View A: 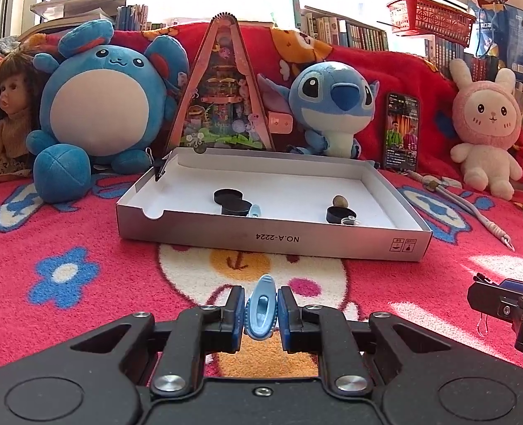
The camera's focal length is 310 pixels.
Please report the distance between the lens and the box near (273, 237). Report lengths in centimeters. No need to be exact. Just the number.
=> 26
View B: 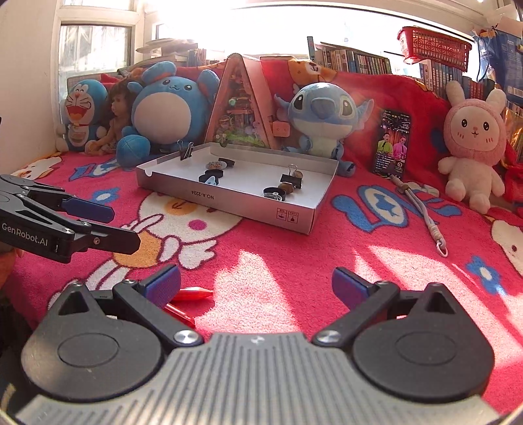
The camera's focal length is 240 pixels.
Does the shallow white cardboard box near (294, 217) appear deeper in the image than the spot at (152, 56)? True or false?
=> false
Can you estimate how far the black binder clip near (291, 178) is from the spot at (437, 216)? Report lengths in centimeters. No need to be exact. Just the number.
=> 26
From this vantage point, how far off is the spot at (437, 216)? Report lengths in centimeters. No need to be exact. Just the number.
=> 32
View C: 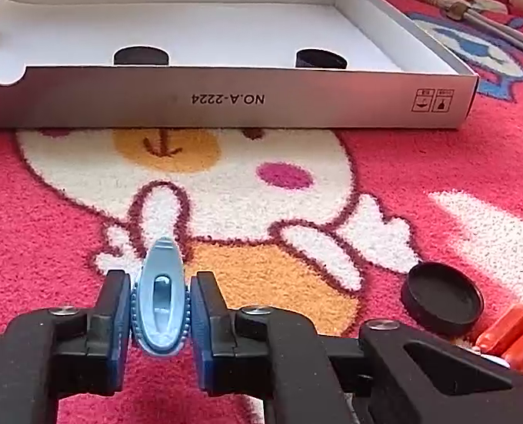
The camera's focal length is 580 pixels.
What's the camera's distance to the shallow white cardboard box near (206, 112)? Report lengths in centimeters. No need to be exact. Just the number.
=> 28
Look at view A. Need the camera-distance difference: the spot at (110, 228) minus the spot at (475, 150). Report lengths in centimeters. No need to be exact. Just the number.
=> -24
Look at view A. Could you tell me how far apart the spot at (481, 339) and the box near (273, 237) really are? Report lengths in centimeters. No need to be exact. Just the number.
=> 20
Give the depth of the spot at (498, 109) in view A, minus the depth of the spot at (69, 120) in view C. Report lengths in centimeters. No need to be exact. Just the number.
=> 19
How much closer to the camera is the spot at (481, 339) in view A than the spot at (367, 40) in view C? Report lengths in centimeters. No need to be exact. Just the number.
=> 25
